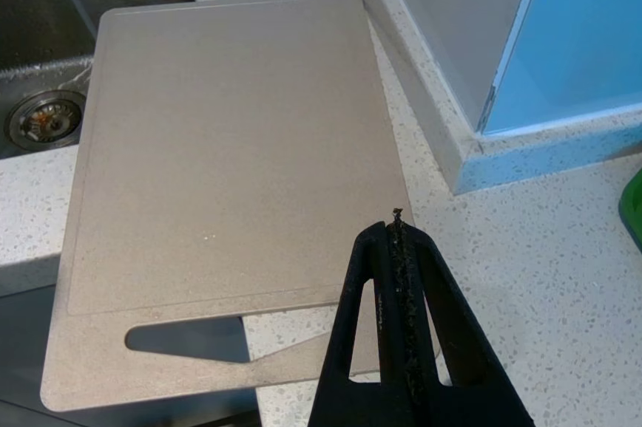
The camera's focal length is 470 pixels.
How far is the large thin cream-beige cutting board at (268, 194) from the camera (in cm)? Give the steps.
Real span ~ 25.1 cm
Edge pixels: (68, 211), (405, 184)
Span in the image = sqrt((405 - 68)**2 + (211 - 184)**2) = 338 px
Distance from the camera = focal length * real span / span in the image = 470 * 25.1 / 338 = 34.9 cm
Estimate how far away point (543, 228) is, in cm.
33.3
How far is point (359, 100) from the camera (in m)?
0.387
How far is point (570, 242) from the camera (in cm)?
32.7
